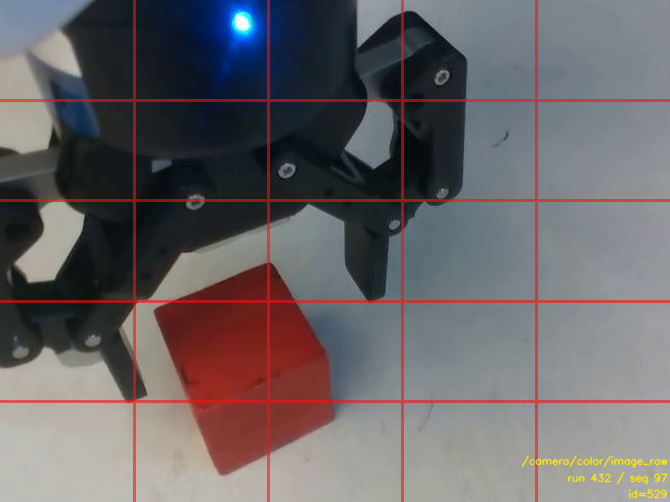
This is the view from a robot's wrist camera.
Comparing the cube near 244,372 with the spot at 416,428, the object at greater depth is the spot at 416,428.
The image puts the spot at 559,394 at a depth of 27.0 centimetres.
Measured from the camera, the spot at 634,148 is 36.0 centimetres away.
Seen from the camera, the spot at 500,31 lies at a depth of 43.8 centimetres.
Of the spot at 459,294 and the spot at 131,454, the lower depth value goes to the spot at 131,454.
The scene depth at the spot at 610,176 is 34.7 centimetres.
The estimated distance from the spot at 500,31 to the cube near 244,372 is 31.7 centimetres.
